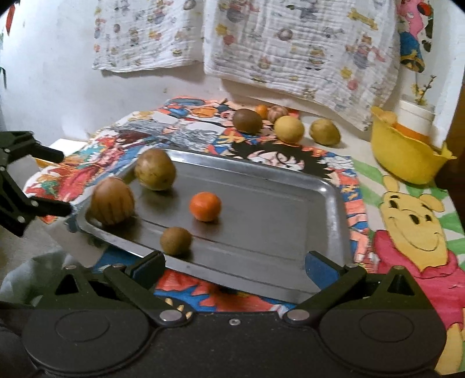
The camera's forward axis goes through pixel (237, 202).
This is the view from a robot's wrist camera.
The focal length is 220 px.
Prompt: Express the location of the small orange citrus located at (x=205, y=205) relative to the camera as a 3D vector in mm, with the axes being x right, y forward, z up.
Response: (-30, 223, -5)

